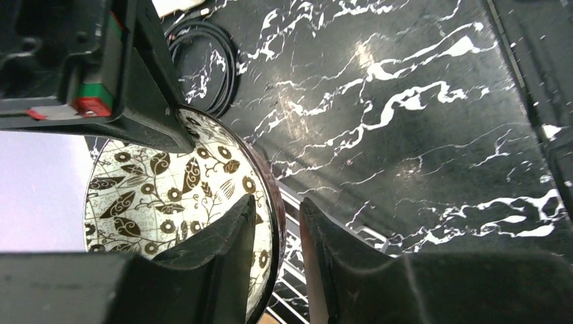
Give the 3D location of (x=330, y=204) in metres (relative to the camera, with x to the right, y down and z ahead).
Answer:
(0.060, 0.049, 0.356)

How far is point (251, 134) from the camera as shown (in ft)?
1.308

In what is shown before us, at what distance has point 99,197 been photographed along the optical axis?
159mm

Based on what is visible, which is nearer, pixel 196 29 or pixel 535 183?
pixel 535 183

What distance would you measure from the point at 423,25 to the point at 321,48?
105 mm

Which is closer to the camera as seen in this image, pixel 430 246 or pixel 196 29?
pixel 430 246

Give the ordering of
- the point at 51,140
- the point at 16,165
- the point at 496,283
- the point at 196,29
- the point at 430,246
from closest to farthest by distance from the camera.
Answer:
the point at 496,283, the point at 430,246, the point at 196,29, the point at 16,165, the point at 51,140

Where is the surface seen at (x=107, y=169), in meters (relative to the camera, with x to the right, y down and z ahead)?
(-0.094, 0.003, 0.156)

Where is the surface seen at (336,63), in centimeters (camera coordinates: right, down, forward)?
(6.2, -11.3, 32.5)

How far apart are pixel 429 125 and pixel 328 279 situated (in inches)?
10.72

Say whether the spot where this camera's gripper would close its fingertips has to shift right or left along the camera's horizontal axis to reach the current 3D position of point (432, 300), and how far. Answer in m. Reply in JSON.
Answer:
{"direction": "right", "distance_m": 0.018}

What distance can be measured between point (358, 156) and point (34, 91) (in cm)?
30.0

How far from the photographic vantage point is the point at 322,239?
3.43 inches

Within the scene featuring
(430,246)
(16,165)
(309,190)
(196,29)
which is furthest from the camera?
(16,165)

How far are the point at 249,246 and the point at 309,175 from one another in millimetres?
253

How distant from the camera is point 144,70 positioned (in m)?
0.101

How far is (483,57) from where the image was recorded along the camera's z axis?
0.257 m

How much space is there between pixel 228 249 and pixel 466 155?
27.6cm

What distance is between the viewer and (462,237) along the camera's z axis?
0.944 ft

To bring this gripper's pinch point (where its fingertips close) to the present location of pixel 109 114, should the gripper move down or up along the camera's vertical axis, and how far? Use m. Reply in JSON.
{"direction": "up", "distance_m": 0.031}

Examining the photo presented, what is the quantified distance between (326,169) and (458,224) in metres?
0.147

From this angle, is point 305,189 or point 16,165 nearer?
point 305,189

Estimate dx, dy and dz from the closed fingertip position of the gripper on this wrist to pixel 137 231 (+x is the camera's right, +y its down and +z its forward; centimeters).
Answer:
(-8.3, 2.2, 2.4)

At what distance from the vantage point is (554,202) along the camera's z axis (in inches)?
9.75

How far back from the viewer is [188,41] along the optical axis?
43.1cm

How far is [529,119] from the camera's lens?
0.248 meters

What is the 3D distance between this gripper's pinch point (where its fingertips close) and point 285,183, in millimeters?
234
